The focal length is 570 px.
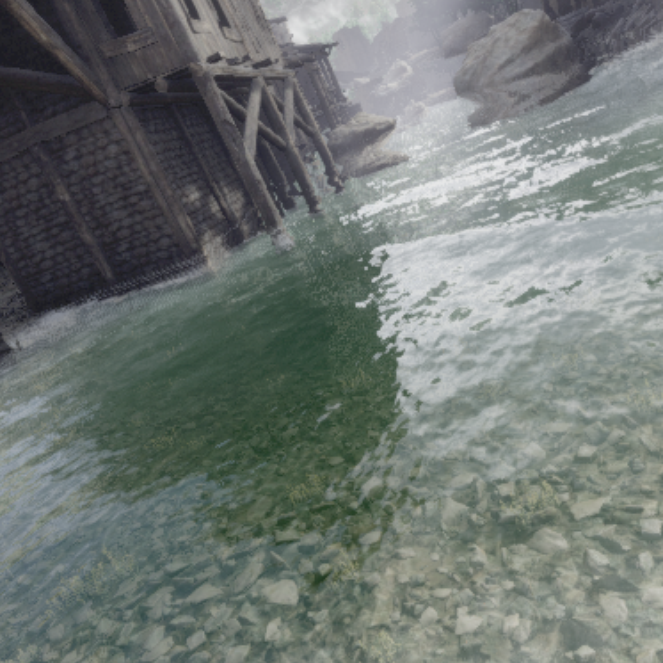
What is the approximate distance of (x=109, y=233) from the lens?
16278 mm

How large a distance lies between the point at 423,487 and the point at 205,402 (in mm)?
4151

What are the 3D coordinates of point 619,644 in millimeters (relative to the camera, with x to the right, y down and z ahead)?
(1467, 1594, 2650)

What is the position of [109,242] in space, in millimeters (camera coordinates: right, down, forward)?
(-5836, -2335, 16374)

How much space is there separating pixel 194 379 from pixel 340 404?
3.24m

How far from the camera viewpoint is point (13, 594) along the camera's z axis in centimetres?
529

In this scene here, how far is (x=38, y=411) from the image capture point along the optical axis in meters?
9.82

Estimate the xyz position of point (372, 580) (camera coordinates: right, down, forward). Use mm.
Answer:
(290, 1686, 3752)

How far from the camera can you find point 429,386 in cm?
588

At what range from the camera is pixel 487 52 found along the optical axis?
3015 centimetres

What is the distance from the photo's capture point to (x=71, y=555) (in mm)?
5531

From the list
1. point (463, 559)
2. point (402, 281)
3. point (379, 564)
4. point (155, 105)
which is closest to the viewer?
point (463, 559)

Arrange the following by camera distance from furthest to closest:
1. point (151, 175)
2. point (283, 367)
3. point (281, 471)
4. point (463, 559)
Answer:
point (151, 175)
point (283, 367)
point (281, 471)
point (463, 559)

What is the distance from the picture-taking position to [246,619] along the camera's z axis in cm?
391

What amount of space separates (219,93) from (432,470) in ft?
41.9

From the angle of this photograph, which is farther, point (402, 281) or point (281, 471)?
point (402, 281)

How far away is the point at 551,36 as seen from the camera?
2673cm

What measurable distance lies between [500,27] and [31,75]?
24097 mm

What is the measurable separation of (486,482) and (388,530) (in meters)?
0.82

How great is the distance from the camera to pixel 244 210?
19919 millimetres

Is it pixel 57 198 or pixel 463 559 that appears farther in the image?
pixel 57 198

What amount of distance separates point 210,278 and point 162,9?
20.3ft

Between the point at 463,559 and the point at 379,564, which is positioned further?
the point at 379,564
